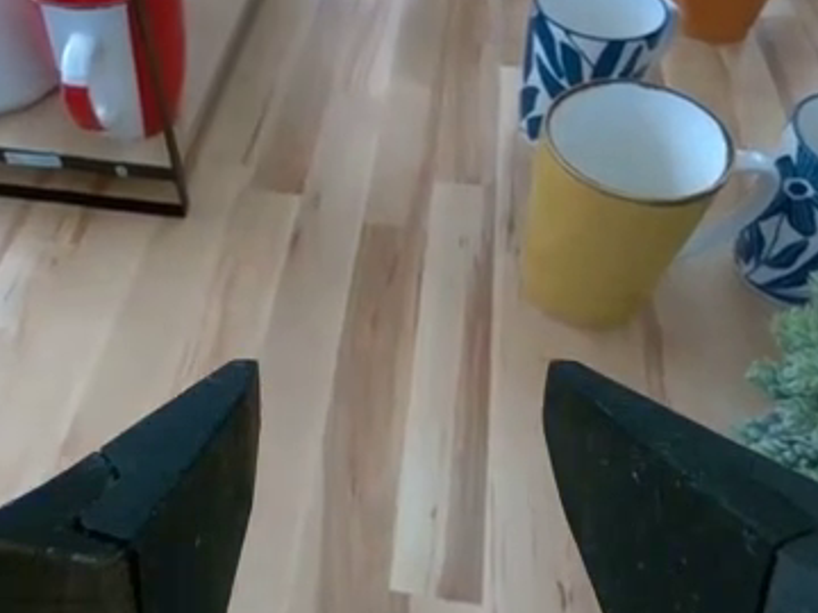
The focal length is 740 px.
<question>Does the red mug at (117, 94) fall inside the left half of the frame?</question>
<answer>Yes.</answer>
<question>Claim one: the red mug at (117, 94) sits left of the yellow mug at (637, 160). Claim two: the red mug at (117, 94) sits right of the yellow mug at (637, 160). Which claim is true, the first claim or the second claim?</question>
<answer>The first claim.</answer>
